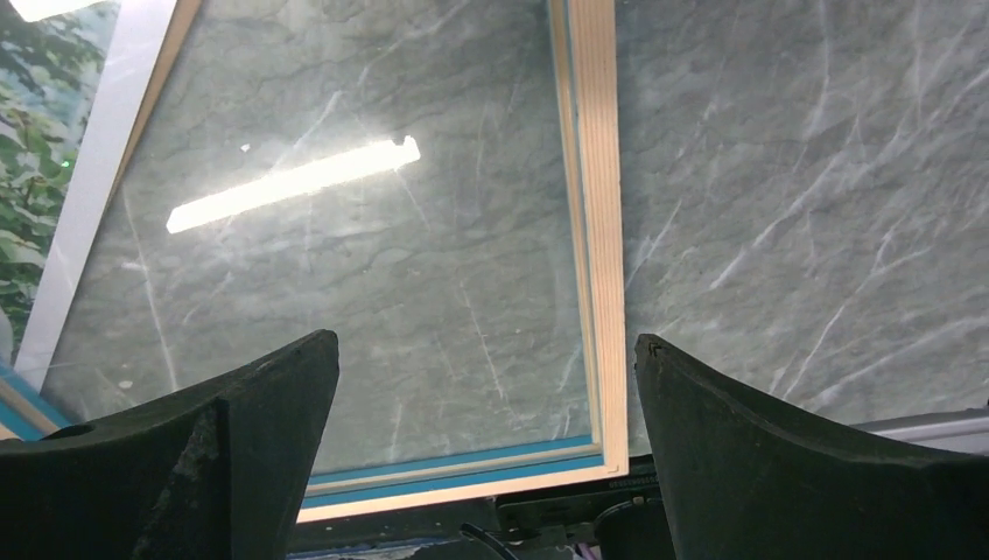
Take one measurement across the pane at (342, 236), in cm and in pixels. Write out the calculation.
Physical span ≈ 21.2 cm
Edge pixels: (98, 236), (570, 236)
Apparent span = 570 - 98 = 472 px
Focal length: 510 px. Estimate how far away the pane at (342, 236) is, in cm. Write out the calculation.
Depth = focal length × physical span / apparent span = 510 × 21.2 / 472 = 22.9 cm
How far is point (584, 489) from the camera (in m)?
0.354
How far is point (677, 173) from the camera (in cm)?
21.9
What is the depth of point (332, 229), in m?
0.228
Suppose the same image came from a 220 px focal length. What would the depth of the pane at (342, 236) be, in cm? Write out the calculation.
Depth = focal length × physical span / apparent span = 220 × 21.2 / 472 = 9.9 cm
